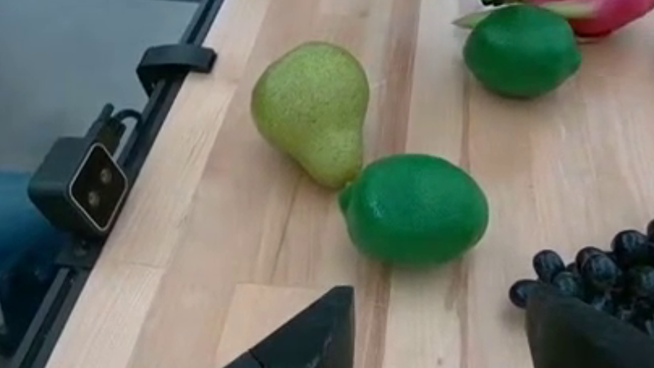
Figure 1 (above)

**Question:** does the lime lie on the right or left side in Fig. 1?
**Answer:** right

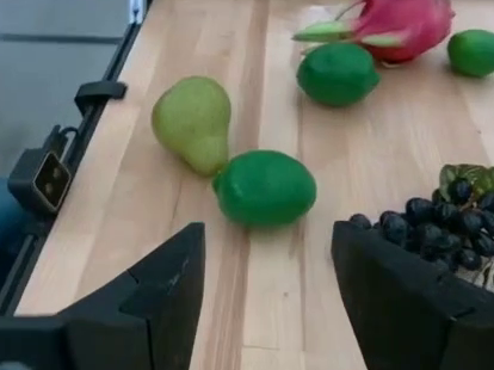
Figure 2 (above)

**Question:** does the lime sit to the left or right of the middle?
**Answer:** right

